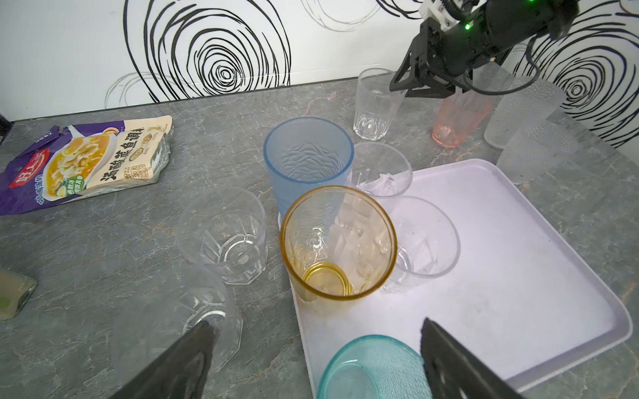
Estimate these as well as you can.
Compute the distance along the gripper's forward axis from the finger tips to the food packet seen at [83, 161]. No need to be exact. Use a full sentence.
The approach depth from the fingertips to the food packet seen at [83, 161] is about 27 cm.
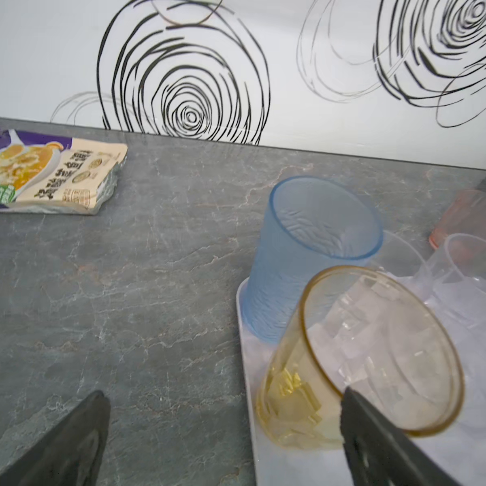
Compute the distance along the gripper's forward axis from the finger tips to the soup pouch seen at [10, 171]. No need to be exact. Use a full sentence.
The approach depth from the fingertips to the soup pouch seen at [10, 171] is about 29 cm.
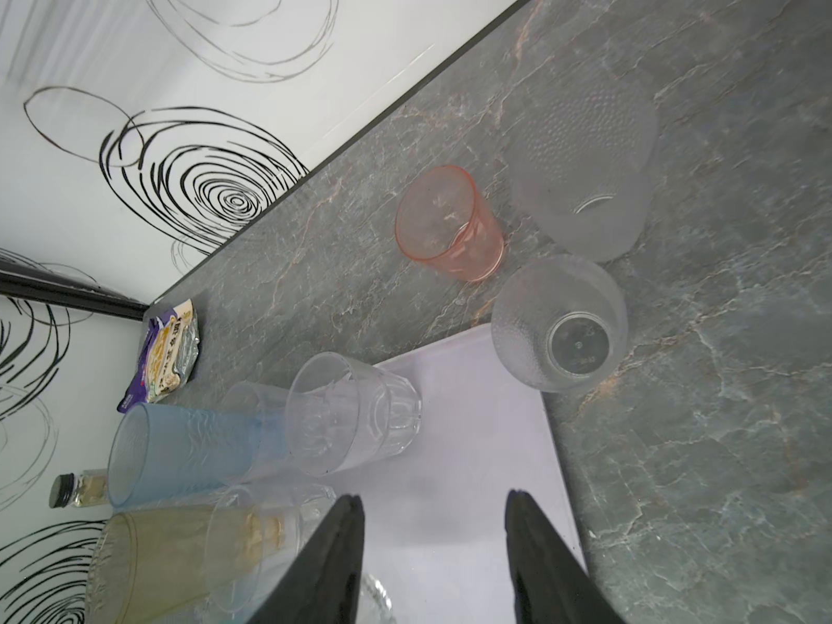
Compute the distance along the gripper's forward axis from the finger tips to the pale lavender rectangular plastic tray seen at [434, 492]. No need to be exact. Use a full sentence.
The approach depth from the fingertips to the pale lavender rectangular plastic tray seen at [434, 492] is about 14 cm.
